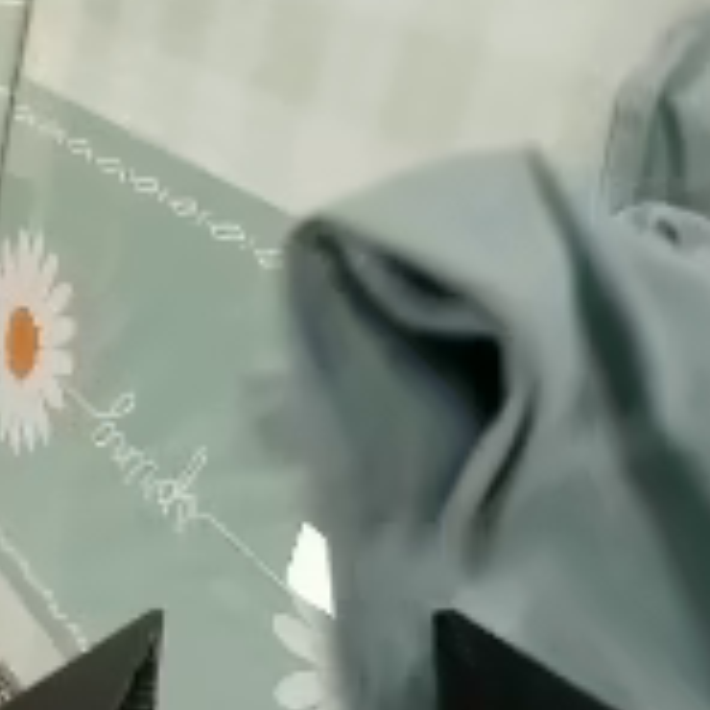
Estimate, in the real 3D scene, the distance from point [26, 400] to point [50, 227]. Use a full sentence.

Point [50, 227] lies at a distance from point [26, 400] of about 10 cm.

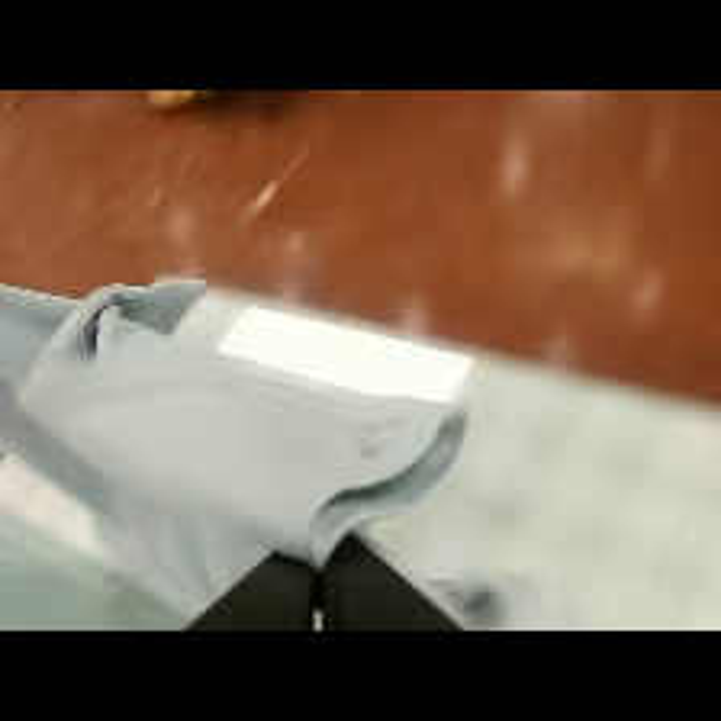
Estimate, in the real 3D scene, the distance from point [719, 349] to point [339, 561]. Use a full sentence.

Point [339, 561] lies at a distance from point [719, 349] of about 54 cm.

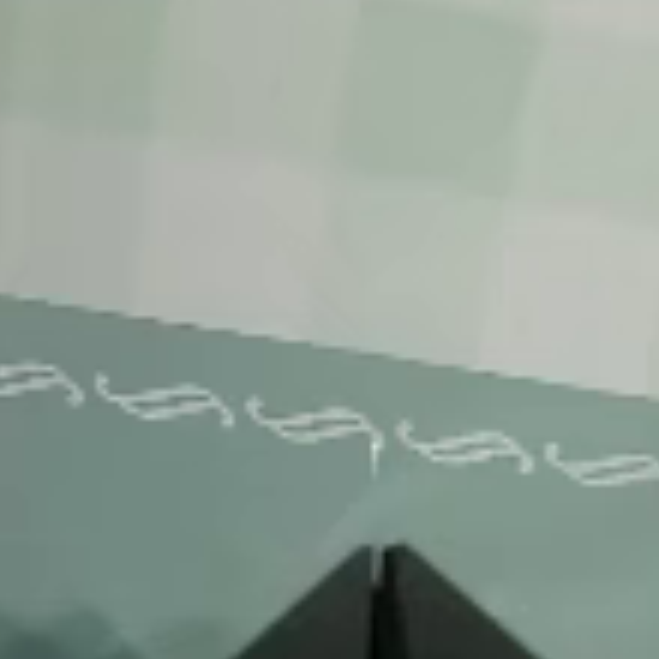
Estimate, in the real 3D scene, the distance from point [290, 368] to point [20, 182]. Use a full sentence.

Point [20, 182] lies at a distance from point [290, 368] of about 8 cm.

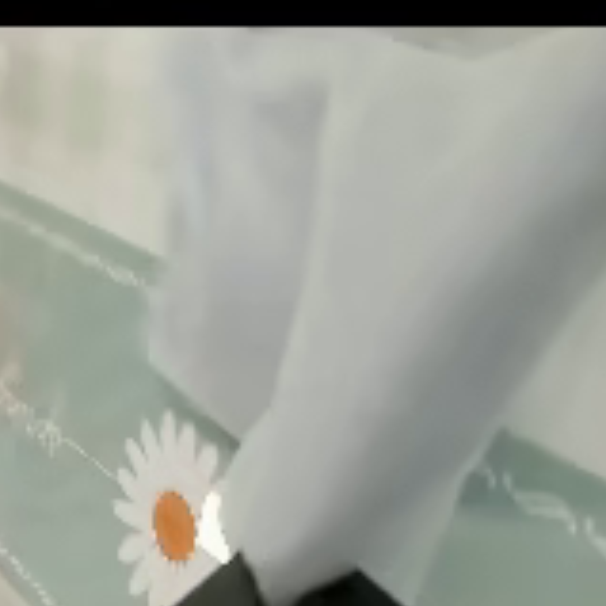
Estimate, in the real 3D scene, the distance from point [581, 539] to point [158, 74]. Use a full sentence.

Point [158, 74] lies at a distance from point [581, 539] of about 30 cm.

